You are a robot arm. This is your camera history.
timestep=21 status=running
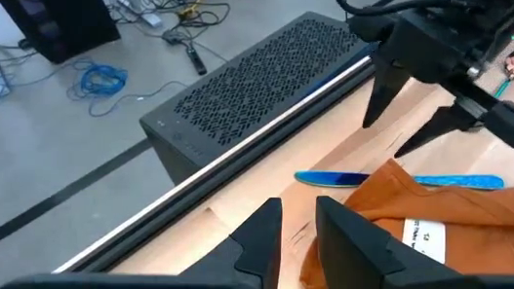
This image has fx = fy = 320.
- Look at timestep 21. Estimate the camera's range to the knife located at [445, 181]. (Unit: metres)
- ~0.339 m
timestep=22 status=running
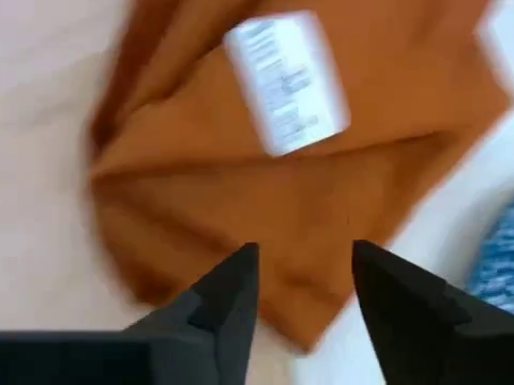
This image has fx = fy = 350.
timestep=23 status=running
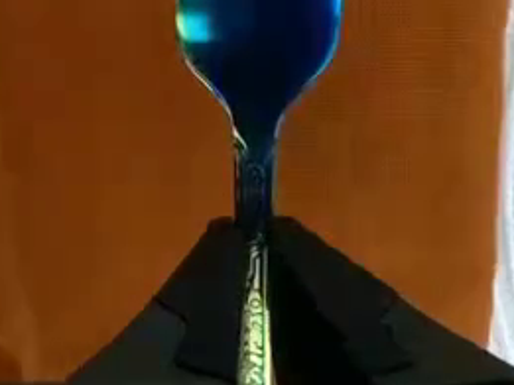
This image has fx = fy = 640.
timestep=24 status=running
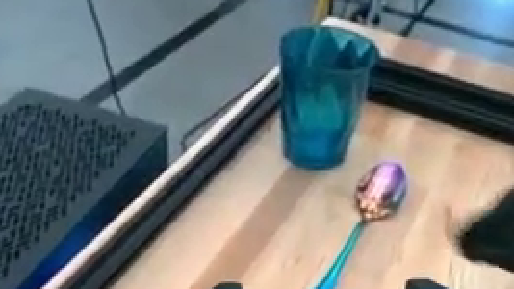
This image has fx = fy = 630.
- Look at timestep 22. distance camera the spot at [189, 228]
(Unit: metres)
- ~0.148 m
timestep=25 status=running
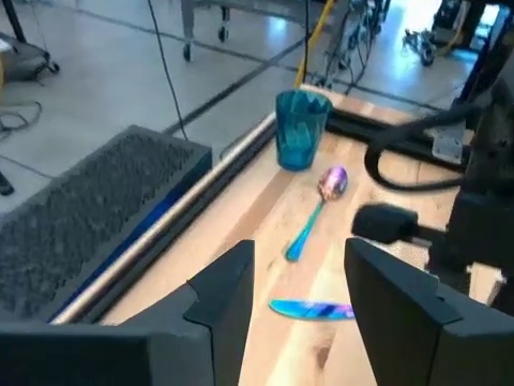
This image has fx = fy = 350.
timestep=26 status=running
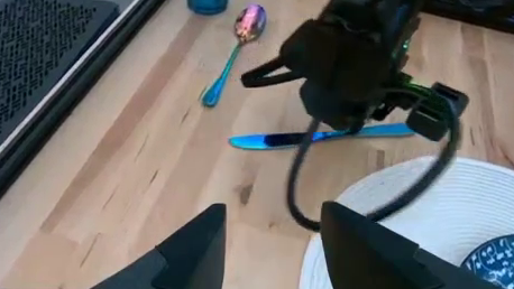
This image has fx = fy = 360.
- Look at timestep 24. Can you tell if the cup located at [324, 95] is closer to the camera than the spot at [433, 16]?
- yes
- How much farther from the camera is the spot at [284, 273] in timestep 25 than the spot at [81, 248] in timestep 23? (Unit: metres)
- 0.288 m
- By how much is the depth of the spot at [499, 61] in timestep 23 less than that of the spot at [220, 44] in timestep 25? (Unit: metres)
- 3.017 m
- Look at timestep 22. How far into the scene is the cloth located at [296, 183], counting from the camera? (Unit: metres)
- ~0.157 m
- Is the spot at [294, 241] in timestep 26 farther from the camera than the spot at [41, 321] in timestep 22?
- yes
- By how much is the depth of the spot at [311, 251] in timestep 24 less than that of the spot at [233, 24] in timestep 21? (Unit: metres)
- 1.627 m
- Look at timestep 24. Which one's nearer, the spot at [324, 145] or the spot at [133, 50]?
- the spot at [324, 145]
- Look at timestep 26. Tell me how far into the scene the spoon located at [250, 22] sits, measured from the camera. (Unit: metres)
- ~0.516 m
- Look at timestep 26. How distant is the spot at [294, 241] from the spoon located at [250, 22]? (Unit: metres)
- ~0.316 m
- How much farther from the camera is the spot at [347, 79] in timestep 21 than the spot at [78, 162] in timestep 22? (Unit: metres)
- 0.314 m
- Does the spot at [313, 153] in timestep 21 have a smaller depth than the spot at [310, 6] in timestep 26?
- yes
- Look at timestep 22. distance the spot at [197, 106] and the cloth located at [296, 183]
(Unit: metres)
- ~0.055 m
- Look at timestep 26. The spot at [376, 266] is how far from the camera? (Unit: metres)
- ~0.073 m
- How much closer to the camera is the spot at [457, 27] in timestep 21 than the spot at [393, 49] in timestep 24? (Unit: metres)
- 0.585 m
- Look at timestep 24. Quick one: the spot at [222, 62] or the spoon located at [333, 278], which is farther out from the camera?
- the spot at [222, 62]
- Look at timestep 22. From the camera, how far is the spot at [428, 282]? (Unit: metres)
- ~0.072 m
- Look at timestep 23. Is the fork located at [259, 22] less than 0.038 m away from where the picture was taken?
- no
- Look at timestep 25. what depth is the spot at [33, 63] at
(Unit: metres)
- ~2.322 m
